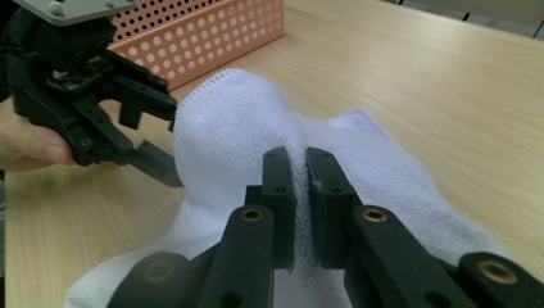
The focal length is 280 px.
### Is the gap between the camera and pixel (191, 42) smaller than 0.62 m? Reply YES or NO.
YES

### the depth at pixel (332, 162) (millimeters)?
I'd estimate 97 mm.

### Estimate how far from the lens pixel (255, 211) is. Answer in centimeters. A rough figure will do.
Close to 7 cm.

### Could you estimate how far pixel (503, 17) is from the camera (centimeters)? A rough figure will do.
It's 114 cm away.

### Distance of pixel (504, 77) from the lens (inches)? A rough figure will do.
It's about 12 in away.

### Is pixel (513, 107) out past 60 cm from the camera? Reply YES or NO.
NO

